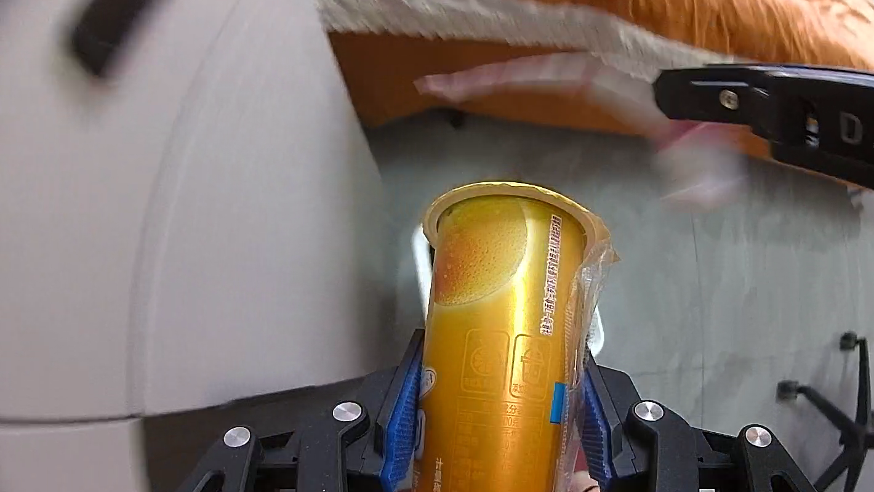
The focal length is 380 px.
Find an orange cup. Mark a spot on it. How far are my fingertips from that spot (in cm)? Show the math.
Where the fingertips would meet: at (491, 350), depth ~ 13.1 cm
Orange cup: at (502, 362), depth ~ 8.5 cm
Ahead = object depth - fingertip depth = 8.5 - 13.1 = -4.6 cm
Right of the fingertips ~ 0.3 cm
Down from the fingertips ~ -0.9 cm
Distance = sqrt(ahead**2 + right**2 + down**2) = sqrt((-4.6)**2 + 0.3**2 + (-0.9)**2) = 4.7 cm
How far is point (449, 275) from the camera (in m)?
0.098
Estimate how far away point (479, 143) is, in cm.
84.5
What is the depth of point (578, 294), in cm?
10.0
